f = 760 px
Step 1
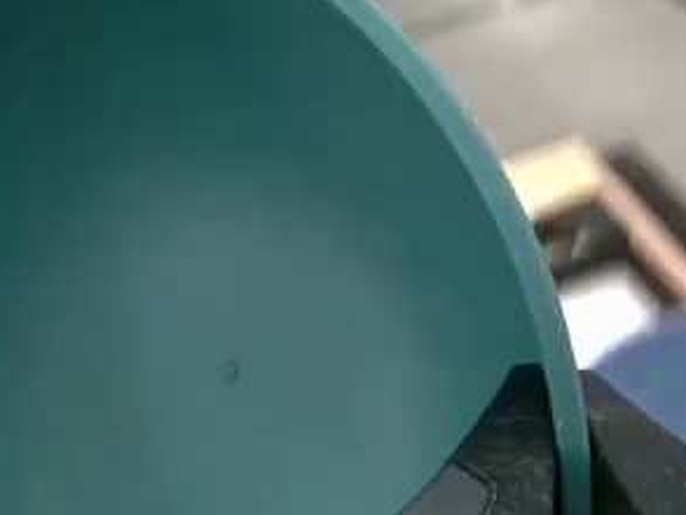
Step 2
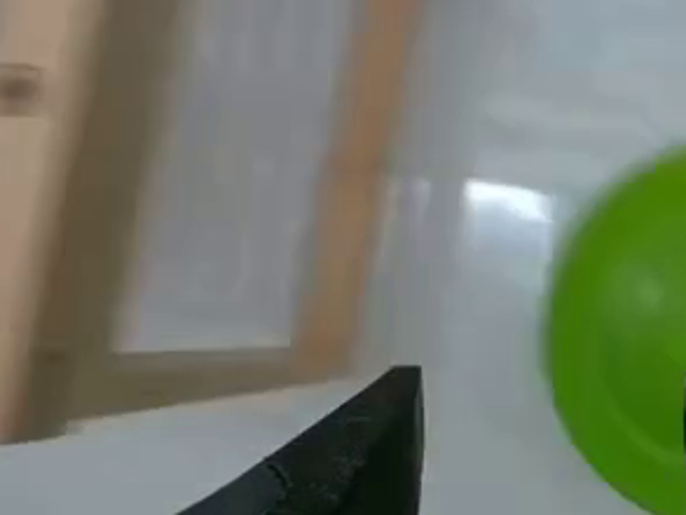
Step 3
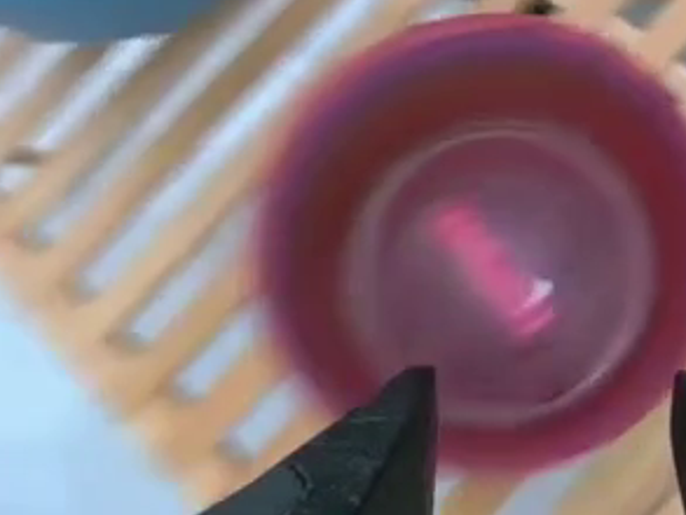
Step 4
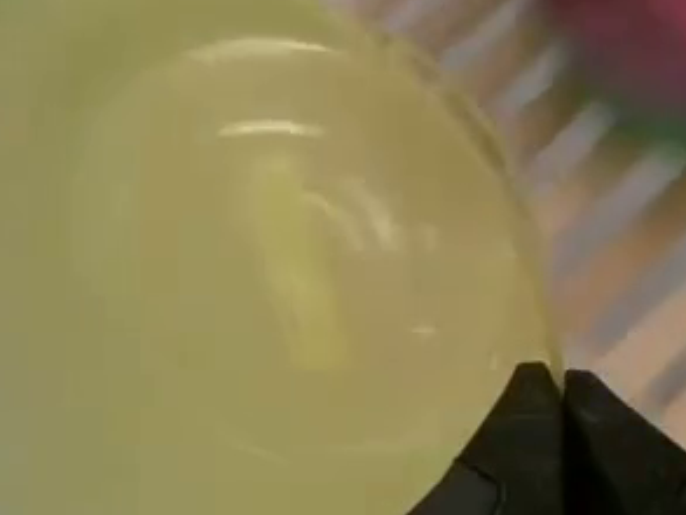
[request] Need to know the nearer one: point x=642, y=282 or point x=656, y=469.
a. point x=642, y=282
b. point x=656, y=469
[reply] b
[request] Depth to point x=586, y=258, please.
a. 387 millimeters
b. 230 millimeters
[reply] b
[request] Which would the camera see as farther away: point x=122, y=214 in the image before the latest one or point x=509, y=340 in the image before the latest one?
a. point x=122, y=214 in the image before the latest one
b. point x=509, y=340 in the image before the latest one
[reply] a
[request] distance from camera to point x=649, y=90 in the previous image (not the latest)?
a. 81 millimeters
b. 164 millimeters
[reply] b
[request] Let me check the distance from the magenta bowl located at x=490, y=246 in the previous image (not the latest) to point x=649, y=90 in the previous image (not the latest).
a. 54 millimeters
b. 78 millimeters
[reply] a
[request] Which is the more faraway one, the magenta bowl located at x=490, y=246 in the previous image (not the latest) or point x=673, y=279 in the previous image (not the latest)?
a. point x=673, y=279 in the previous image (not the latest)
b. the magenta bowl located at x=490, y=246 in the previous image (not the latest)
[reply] b
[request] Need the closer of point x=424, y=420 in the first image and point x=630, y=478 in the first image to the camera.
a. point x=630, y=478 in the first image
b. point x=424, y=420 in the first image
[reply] a
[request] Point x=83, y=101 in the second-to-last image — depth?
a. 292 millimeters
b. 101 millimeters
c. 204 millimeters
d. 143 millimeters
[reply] a
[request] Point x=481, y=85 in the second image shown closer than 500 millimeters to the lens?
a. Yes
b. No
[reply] a
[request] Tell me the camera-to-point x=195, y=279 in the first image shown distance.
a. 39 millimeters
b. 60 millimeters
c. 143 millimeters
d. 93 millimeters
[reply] c
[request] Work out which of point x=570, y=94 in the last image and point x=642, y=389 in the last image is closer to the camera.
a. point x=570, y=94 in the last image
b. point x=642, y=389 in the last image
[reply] b
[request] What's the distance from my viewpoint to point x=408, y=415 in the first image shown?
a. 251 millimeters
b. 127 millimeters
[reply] b
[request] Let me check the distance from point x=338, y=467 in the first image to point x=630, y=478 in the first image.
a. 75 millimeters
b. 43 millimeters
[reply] a
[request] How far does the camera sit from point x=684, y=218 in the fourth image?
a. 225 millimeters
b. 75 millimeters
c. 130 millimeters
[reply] a
